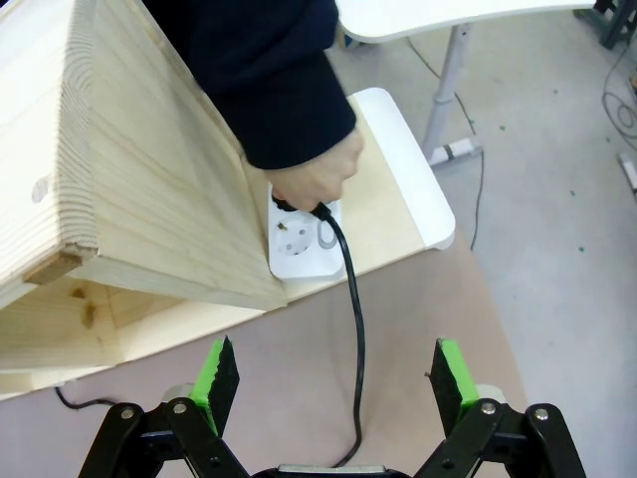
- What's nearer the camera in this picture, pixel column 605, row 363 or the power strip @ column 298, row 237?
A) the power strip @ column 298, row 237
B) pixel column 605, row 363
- A
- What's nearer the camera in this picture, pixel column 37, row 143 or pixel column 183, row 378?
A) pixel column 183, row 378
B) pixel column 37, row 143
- B
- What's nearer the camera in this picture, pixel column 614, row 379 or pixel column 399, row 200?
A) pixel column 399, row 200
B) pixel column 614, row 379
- A
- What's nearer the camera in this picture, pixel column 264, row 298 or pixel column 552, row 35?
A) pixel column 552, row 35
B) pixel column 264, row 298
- B
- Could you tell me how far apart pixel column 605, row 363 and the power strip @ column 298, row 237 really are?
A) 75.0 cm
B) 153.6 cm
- B
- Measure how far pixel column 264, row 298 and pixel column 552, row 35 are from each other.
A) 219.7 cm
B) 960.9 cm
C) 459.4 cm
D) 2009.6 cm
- A
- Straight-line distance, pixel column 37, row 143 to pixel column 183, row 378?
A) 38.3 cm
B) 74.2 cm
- A
